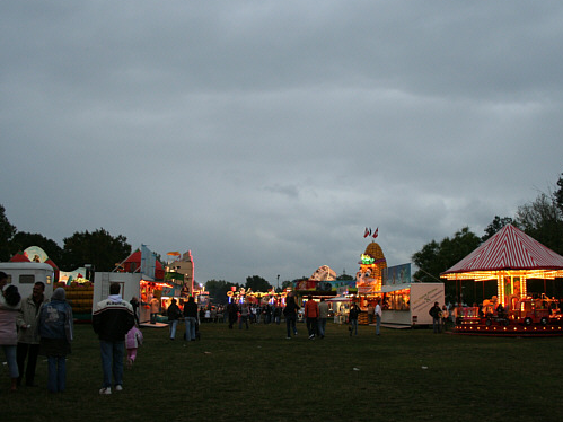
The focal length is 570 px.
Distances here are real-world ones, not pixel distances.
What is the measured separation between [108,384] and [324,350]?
9.39 meters

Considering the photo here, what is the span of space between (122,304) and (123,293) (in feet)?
74.1

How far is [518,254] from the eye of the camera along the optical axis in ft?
90.1

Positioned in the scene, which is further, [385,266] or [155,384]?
[385,266]

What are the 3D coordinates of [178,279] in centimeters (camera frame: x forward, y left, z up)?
(4865, 875, -583)

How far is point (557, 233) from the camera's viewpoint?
43.2 metres

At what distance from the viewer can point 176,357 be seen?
14.6 metres

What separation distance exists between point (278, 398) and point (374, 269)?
1822 inches

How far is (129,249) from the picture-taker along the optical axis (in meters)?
76.2

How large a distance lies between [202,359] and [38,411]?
6.96m

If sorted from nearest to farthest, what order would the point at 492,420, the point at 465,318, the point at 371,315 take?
the point at 492,420
the point at 465,318
the point at 371,315

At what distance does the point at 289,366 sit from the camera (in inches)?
494

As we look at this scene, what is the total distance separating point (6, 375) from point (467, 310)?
22990 millimetres

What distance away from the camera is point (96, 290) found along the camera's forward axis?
30895 mm

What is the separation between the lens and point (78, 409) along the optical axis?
743 centimetres

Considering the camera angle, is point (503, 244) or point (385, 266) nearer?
point (503, 244)

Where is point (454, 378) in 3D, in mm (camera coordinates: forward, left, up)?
(10514, -3218, -3123)

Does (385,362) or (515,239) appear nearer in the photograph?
(385,362)

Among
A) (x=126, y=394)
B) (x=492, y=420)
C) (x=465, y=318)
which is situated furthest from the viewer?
(x=465, y=318)

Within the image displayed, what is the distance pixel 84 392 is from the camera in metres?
8.82

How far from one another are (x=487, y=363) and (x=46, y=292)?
73.5 feet

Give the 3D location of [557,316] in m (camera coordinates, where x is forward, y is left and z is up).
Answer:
(26.04, -12.81, -4.89)

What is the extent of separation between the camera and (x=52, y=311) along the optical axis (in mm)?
8807
